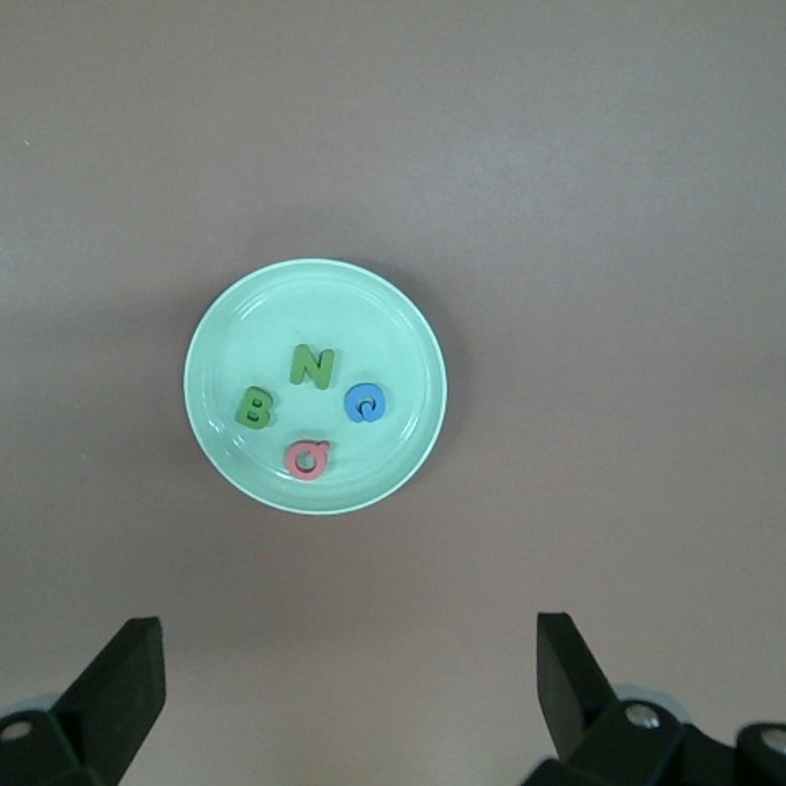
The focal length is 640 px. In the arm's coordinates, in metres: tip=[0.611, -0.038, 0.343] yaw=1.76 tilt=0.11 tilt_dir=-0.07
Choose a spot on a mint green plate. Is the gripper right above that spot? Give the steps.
Mint green plate: pixel (316, 303)
Where the gripper would land: (385, 375)
Gap right in the picture ≈ -0.050 m
Gap up in the picture ≈ 0.056 m
Picture right, in the arm's axes = (cos(yaw), sin(yaw)) = (cos(1.76), sin(1.76)) = (-0.188, 0.982)
Picture up, in the arm's axes = (-sin(yaw), cos(yaw)) = (-0.982, -0.188)
Move = gap right × picture right + gap up × picture up = -0.050 × (-0.188, 0.982) + 0.056 × (-0.982, -0.188) = (-0.046, -0.060) m
Goal = tip + move = (0.611, -0.038) + (-0.046, -0.060) = (0.565, -0.098) m
Length of the move = √((-0.046)² + (-0.060)²) = 0.076 m
Lined up (within 0.02 m)? 0.076 ≥ 0.02, so no
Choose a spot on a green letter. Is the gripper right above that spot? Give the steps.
Green letter: pixel (307, 364)
Where the gripper would land: (385, 375)
Gap right in the picture ≈ -0.060 m
Gap up in the picture ≈ 0.010 m
Picture right, in the arm's axes = (cos(yaw), sin(yaw)) = (cos(1.76), sin(1.76)) = (-0.188, 0.982)
Picture up, in the arm's axes = (-sin(yaw), cos(yaw)) = (-0.982, -0.188)
Move = gap right × picture right + gap up × picture up = -0.060 × (-0.188, 0.982) + 0.010 × (-0.982, -0.188) = (0.001, -0.061) m
Goal = tip + move = (0.611, -0.038) + (0.001, -0.061) = (0.612, -0.099) m
Length of the move = √(0.001² + (-0.061)²) = 0.061 m
Lined up (within 0.02 m)? 0.061 ≥ 0.02, so no
